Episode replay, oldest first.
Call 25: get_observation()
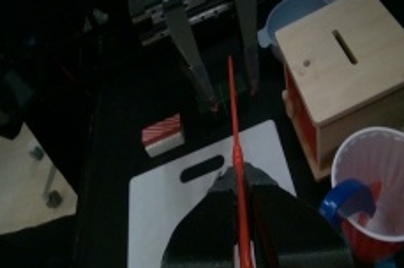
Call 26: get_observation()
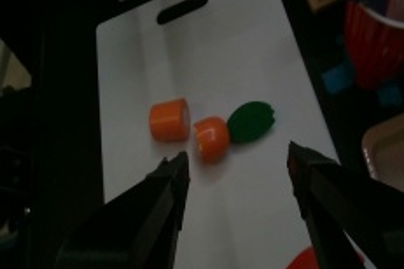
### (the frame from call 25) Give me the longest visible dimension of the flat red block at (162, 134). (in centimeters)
7.4 cm

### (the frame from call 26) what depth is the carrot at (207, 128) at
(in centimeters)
30.3 cm

